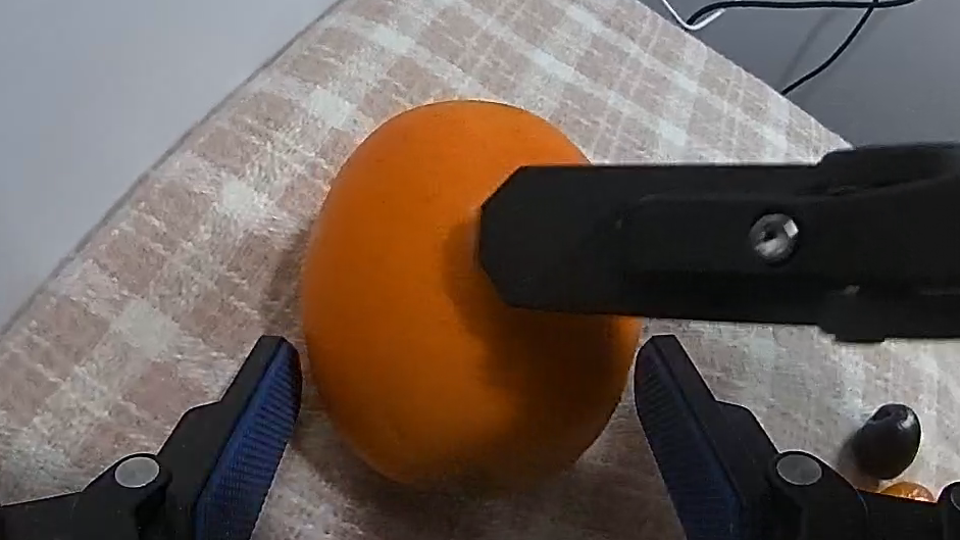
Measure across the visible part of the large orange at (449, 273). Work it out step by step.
Physical size ≈ 6.7 cm
Edge pixels: (398, 116), (519, 486)
Size in the image = √((519 − 398)² + (486 − 116)²) = 389 px
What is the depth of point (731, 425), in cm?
8.2
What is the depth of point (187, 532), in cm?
6.3
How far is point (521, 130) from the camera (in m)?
0.110
